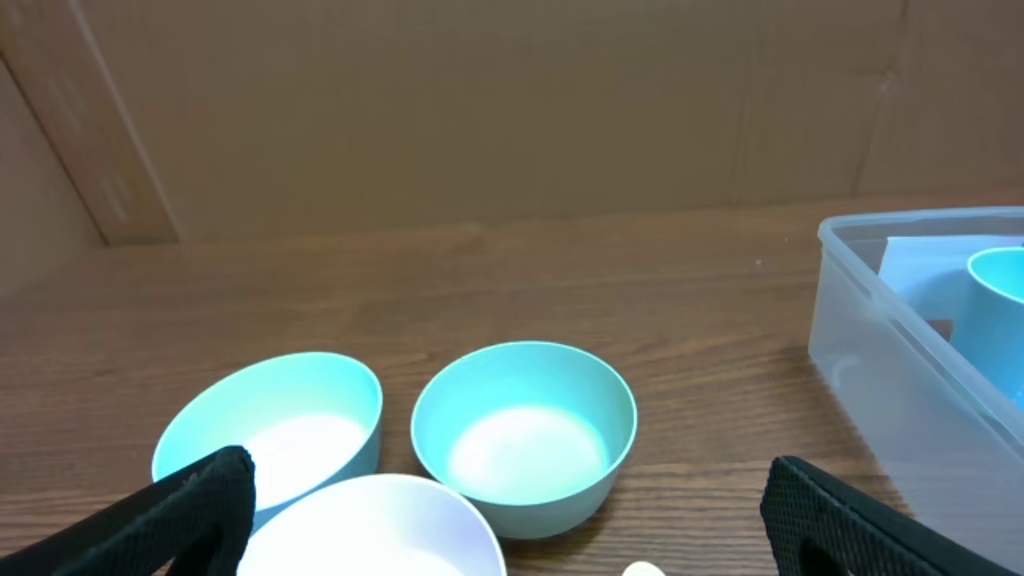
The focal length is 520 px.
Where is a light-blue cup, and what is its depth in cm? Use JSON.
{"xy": [524, 415], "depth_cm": 33.2}
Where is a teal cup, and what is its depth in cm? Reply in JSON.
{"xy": [986, 341], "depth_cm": 28.3}
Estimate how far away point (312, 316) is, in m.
0.465
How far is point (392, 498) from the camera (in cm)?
24.1
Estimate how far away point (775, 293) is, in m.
0.439
